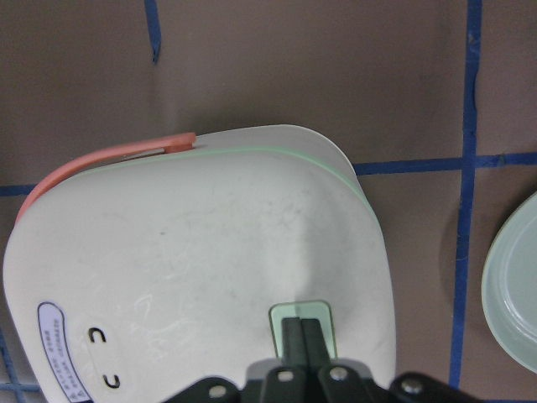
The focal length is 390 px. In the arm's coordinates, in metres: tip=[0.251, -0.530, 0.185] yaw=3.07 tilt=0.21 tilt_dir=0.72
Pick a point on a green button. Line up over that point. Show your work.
Green button: pixel (300, 316)
Spot straight below the gripper: (316, 217)
Gap right in the image ≈ 0.000 m
Gap up in the image ≈ 0.012 m (as if seen from straight overhead; perspective puts the point's pixel below the landing spot)
Image right, in the arm's axes = (cos(yaw), sin(yaw)) = (cos(3.07), sin(3.07)) = (-0.997, 0.072)
Image up, in the arm's axes = (-sin(yaw), cos(yaw)) = (-0.072, -0.997)
Move = gap right × image right + gap up × image up = 0.000 × (-0.997, 0.072) + 0.012 × (-0.072, -0.997) = (-0.001, -0.012) m
New position = tip + move = (0.251, -0.530) + (-0.001, -0.012) = (0.250, -0.542) m
Length of the move = √((-0.001)² + (-0.012)²) = 0.012 m
Already lined up (within 0.02 m)? 0.012 < 0.02, so yes
